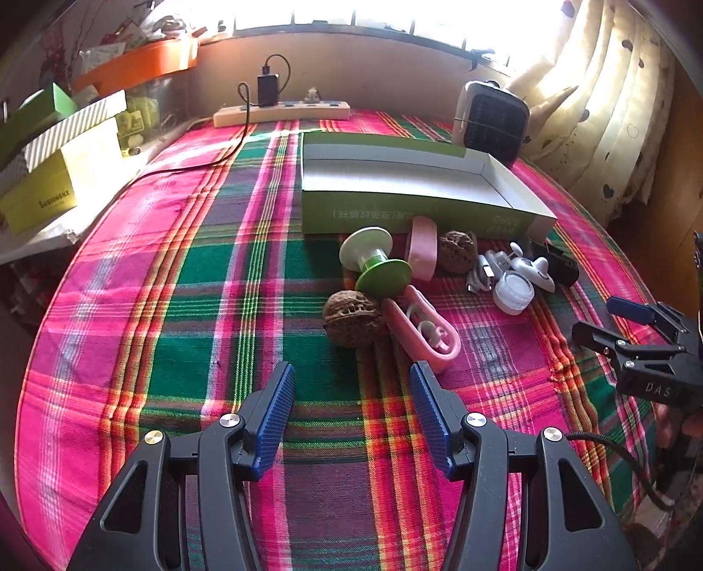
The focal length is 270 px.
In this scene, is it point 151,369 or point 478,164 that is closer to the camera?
point 151,369

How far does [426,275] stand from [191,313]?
0.144 metres

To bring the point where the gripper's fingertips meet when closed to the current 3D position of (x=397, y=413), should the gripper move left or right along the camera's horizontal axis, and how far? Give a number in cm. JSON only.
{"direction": "right", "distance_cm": 2.2}

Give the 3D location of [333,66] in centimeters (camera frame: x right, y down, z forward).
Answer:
(-4.2, -52.9, 44.8)

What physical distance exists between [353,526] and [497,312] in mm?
152

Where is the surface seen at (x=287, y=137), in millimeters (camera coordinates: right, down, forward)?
(-92, -228, 328)

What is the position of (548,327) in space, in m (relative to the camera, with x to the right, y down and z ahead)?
(0.145, 0.021, 0.161)

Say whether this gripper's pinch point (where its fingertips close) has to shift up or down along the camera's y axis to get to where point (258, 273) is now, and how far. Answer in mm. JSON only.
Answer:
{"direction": "up", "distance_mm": 51}

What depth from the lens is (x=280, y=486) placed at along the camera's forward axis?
92mm

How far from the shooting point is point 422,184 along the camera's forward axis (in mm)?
262

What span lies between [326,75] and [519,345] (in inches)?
25.54

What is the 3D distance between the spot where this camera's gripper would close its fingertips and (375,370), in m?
0.012

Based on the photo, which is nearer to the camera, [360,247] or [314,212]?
[360,247]

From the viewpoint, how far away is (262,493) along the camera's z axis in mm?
88

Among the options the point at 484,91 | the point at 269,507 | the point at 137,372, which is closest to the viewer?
the point at 269,507

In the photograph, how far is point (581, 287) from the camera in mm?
197

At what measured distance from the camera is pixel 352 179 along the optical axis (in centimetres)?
24.9

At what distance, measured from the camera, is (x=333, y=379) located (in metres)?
0.127

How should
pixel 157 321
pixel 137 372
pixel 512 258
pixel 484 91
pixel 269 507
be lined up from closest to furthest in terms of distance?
pixel 269 507
pixel 137 372
pixel 157 321
pixel 512 258
pixel 484 91

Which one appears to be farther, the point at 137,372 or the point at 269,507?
the point at 137,372

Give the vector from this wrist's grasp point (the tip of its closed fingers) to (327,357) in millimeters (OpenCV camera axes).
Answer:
(-12, -5, 3)

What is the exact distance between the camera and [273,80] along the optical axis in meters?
0.351

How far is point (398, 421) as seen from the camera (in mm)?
116

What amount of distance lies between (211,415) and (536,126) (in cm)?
78.7

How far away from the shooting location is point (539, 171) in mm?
438

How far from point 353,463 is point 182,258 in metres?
0.170

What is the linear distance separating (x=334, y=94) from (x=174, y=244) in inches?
21.70
